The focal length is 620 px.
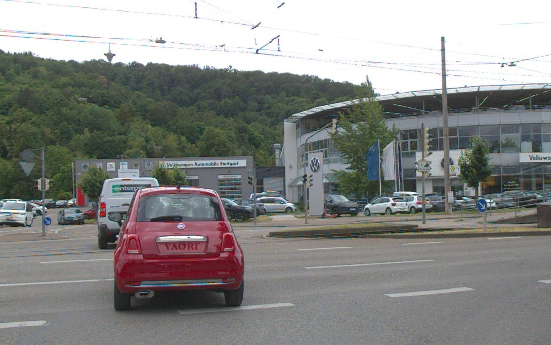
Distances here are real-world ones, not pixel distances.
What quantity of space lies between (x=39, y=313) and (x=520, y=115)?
7041 cm

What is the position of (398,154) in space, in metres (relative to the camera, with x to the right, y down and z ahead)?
(13.46, -1.82, 67.94)

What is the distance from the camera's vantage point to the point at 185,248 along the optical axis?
729 centimetres

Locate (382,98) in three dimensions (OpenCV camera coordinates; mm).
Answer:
(12931, -8540, 74821)

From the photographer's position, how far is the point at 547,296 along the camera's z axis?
874cm

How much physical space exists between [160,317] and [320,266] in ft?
16.6

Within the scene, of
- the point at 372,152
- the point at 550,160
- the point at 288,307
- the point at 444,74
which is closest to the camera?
the point at 288,307

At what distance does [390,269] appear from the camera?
11.5m

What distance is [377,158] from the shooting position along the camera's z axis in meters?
64.9

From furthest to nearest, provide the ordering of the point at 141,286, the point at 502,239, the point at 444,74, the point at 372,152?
the point at 372,152, the point at 444,74, the point at 502,239, the point at 141,286

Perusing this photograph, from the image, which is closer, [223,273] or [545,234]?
[223,273]

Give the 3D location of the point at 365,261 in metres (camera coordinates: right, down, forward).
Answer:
(1.86, 1.75, 12.85)

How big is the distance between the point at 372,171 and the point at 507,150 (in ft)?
57.6

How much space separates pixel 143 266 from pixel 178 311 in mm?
950

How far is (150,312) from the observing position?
7.58m

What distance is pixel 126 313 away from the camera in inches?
289

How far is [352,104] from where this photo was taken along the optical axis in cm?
7033

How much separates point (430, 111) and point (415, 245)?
60350mm

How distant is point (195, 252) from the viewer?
23.9 feet

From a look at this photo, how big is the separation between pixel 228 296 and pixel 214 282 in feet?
1.23

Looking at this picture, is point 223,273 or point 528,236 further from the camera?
point 528,236

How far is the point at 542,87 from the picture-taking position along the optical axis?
69.4 m

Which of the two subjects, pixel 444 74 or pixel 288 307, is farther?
pixel 444 74
